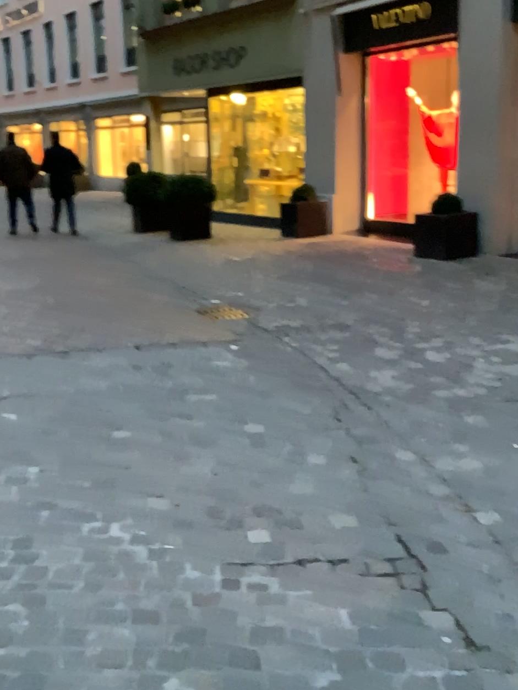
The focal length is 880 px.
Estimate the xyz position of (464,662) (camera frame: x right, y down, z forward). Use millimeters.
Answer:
(527, 814, 2344)

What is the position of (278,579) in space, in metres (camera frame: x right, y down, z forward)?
(0.06, 0.71, 2.74)

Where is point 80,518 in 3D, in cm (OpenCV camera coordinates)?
(-63, 61, 315)

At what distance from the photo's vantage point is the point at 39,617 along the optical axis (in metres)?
2.51

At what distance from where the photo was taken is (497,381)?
4.89m

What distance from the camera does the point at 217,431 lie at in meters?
4.12

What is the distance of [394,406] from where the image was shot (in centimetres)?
451

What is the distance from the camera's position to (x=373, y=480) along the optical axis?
3.55m

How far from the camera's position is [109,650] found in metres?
2.36

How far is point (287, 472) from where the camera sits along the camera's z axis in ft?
11.9

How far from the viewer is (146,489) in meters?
3.43

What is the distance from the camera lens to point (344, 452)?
12.7 ft
